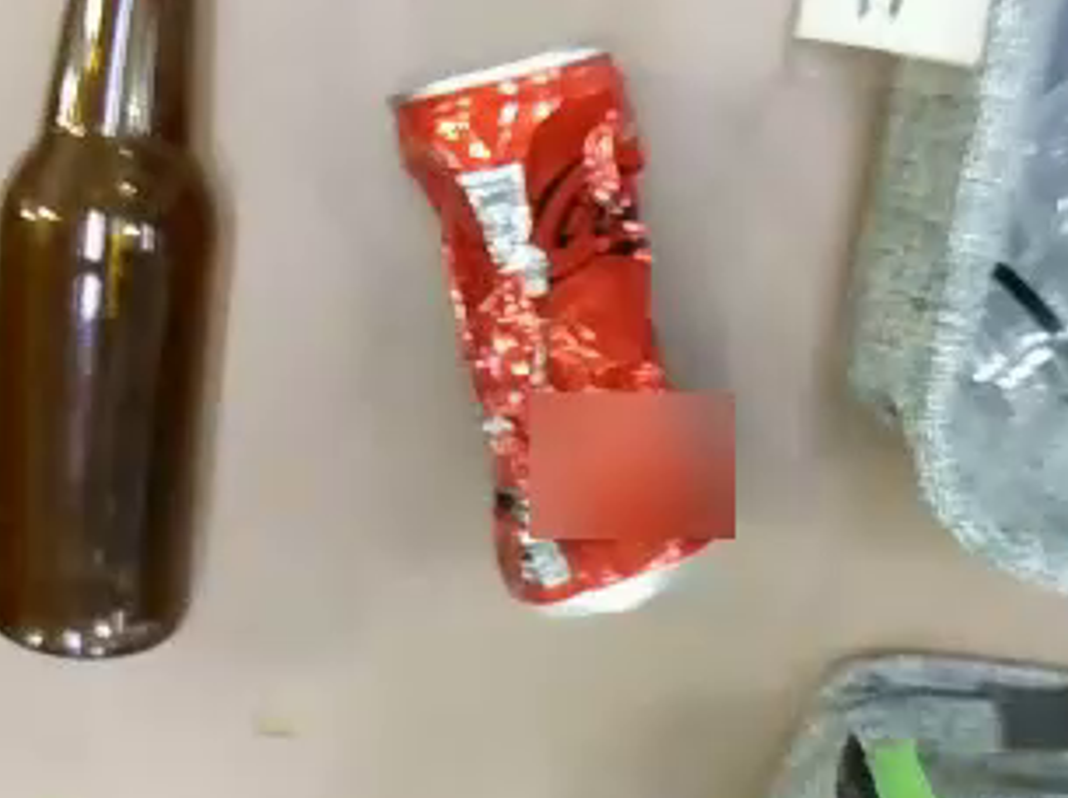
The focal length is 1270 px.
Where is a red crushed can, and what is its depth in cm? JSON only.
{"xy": [565, 369], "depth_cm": 27.5}
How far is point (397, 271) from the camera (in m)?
0.310
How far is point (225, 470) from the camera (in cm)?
33.0
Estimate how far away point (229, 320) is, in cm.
31.9
